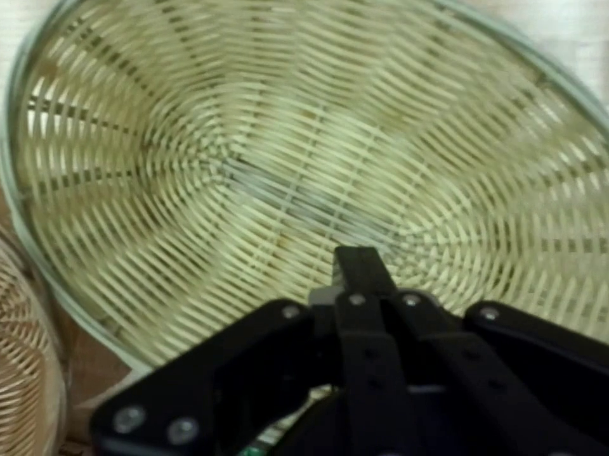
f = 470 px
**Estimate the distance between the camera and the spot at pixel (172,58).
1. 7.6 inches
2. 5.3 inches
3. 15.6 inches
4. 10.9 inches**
1

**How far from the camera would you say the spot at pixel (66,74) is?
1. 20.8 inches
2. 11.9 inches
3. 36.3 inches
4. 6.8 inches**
4

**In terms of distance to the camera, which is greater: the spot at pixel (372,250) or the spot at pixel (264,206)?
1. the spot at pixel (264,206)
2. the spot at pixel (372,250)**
1

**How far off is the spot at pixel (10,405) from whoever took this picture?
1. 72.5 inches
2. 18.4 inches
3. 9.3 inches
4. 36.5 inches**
3

